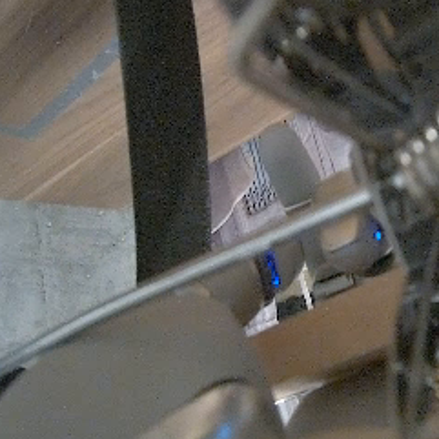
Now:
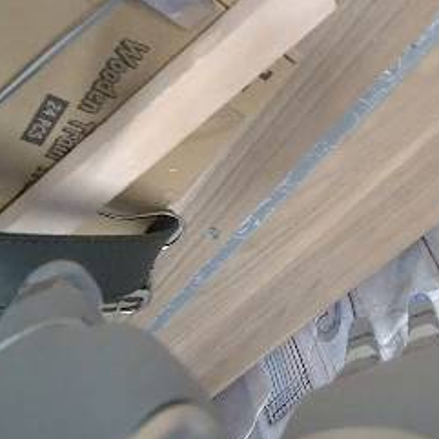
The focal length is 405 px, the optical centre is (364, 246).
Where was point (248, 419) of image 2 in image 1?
[226, 206]
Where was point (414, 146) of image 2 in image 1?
out of view
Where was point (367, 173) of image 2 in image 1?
out of view
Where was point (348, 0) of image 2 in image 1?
out of view
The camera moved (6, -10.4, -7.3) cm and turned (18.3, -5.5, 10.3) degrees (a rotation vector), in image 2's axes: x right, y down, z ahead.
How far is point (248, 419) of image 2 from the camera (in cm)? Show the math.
Match in image 1: (226, 206)
Lens distortion: small, but non-square pixels can throw off triangulation
Estimated depth ≈ 80.6 cm
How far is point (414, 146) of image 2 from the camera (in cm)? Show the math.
Match in image 1: out of view, so can't triangulate
Estimated depth ≈ 43.8 cm
